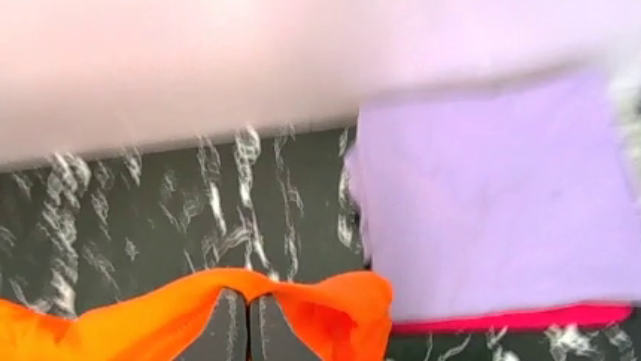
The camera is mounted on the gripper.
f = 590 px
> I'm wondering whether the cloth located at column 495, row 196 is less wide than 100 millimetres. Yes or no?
No
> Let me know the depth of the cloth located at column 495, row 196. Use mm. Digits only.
526
